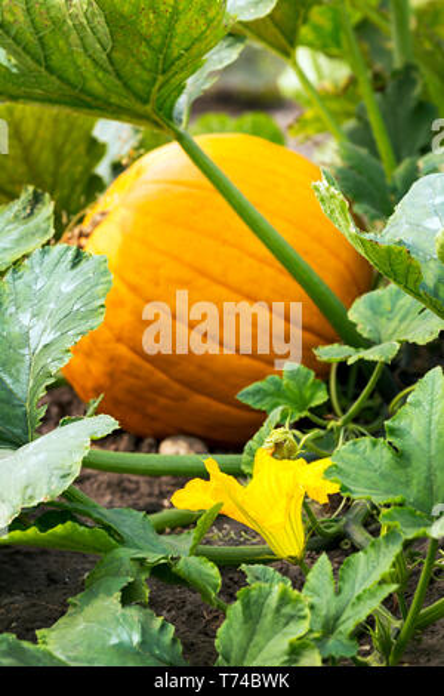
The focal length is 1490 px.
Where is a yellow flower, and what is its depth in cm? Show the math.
Location: (264, 498)
Edge pixels: (175, 493), (327, 501)
Span in the image = sqrt((327 - 175)^2 + (501 - 493)^2) = 152 px
Physical span ≈ 11.7 cm
Depth = focal length * physical span / span in the image = 1490 * 11.7 / 152 = 114.7 cm
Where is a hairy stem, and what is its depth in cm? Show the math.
Location: (159, 464)
Edge pixels: (83, 461), (240, 465)
Span in the image = sqrt((240 - 83)^2 + (465 - 461)^2) = 157 px
Physical span ≈ 14.0 cm
Depth = focal length * physical span / span in the image = 1490 * 14.0 / 157 = 132.9 cm
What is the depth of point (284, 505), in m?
1.139
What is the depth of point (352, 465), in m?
1.122
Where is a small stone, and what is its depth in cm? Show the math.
Location: (182, 446)
Edge pixels: (159, 446), (207, 447)
Span in the image = sqrt((207 - 159)^2 + (447 - 446)^2) = 48 px
Physical span ≈ 5.1 cm
Depth = focal length * physical span / span in the image = 1490 * 5.1 / 48 = 158.3 cm
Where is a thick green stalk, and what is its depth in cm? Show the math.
Location: (274, 240)
Edge pixels: (170, 125), (360, 344)
Span in the image = sqrt((360 - 170)^2 + (344 - 125)^2) = 290 px
Physical span ≈ 27.8 cm
Depth = focal length * physical span / span in the image = 1490 * 27.8 / 290 = 142.8 cm
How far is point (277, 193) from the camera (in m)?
1.567
